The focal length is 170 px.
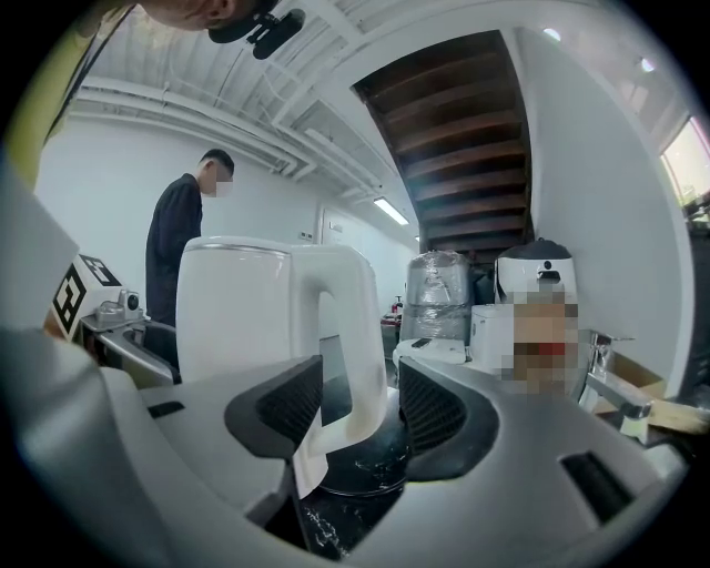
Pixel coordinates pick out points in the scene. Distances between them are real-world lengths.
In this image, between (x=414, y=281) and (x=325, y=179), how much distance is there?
2.203 metres

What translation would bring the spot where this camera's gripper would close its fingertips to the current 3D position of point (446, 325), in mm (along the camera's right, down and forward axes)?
(666, 291, 1041)

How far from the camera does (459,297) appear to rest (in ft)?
3.708

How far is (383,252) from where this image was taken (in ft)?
12.822

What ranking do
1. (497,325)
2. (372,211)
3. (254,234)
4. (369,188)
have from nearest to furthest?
(497,325)
(254,234)
(369,188)
(372,211)

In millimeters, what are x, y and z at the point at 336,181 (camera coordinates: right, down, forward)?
(-361, -1625, 2515)

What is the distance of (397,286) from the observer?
446.5 cm

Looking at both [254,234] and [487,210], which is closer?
[487,210]

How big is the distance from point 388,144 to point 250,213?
1652 mm

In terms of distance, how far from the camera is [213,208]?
133.1 centimetres

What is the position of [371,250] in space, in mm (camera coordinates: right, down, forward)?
(266, -630, 3506)

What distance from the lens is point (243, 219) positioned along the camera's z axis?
1.598 meters

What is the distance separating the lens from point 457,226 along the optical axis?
1.835 m

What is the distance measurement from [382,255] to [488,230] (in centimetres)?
244.1

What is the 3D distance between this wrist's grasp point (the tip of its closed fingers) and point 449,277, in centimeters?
128.6

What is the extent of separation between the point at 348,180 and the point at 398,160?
114.6 centimetres

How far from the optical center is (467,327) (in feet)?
3.497

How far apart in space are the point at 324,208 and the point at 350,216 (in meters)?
0.609

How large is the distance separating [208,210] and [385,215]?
11.684 feet

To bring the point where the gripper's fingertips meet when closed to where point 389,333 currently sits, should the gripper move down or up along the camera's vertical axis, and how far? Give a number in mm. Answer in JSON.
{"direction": "down", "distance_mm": 525}

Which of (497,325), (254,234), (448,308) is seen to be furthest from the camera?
(254,234)

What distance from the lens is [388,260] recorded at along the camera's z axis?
4.115m

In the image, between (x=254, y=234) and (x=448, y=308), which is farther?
(x=254, y=234)

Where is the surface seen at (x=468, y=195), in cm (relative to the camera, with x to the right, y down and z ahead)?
(118.2, -90.3, 149.6)

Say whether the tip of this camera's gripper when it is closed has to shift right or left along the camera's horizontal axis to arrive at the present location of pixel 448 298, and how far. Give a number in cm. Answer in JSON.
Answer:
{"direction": "right", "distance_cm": 67.7}

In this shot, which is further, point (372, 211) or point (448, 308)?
point (372, 211)

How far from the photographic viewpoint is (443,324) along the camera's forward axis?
1159 mm
